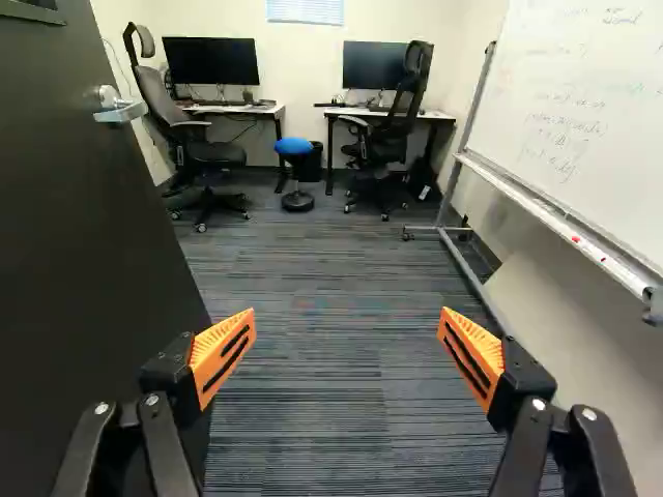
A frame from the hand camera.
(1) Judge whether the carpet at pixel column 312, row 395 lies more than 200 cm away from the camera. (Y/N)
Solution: N
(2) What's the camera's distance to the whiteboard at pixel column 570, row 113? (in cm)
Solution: 87.5 cm
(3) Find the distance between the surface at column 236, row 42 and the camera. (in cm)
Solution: 220.5 cm
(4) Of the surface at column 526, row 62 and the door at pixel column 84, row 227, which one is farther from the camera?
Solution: The surface at column 526, row 62
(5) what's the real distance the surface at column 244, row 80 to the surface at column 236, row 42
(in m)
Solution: 0.283 m
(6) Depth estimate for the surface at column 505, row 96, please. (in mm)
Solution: 1229 mm
